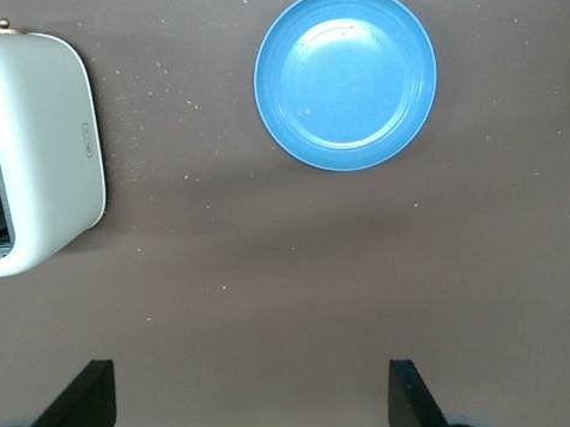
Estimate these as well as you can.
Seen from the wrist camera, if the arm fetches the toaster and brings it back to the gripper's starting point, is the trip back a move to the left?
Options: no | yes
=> no
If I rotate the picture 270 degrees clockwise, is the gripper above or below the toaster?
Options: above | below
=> above
